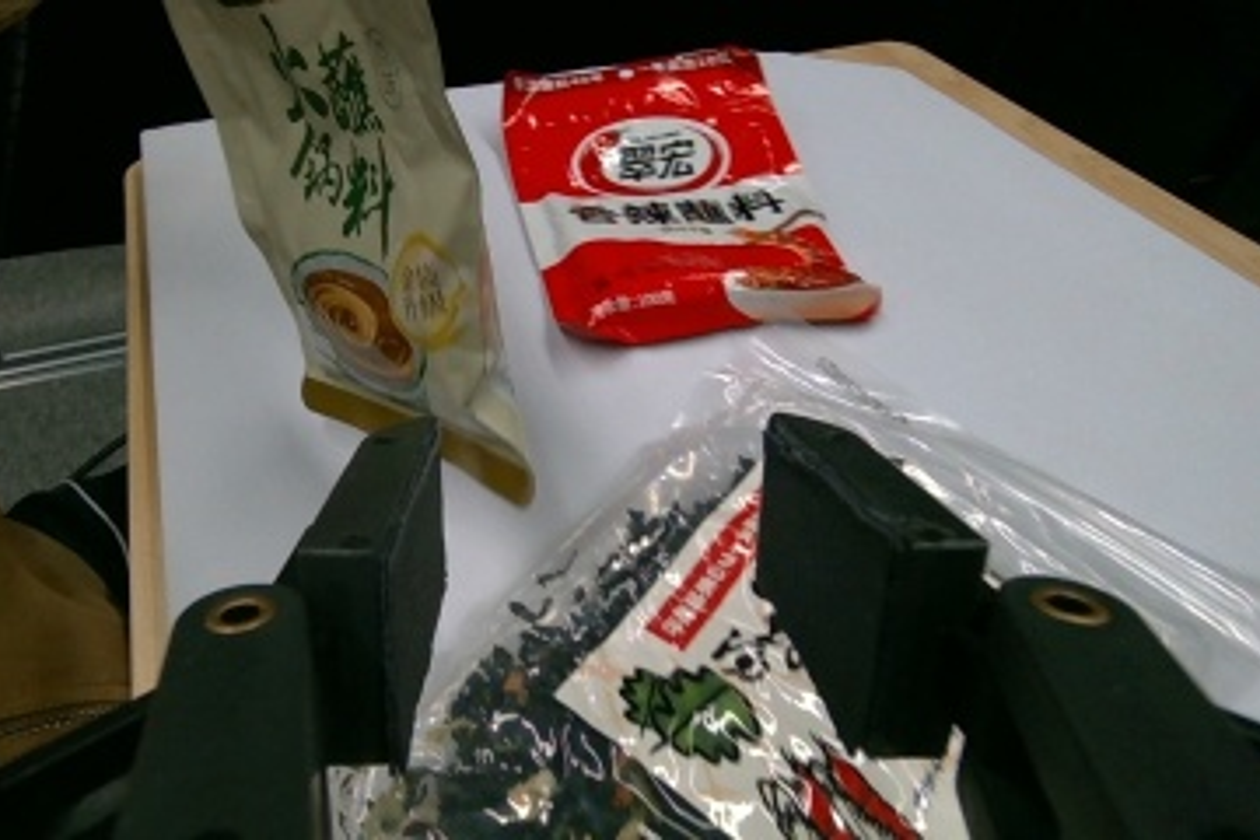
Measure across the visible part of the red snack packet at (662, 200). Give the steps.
Real span ≈ 15.4 cm
Endpoints: (522, 218), (806, 182)
Span in pixels = sqrt((806 - 522)^2 + (218 - 182)^2) = 286 px
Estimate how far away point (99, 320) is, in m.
1.328
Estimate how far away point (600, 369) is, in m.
0.322
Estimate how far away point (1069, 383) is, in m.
0.321
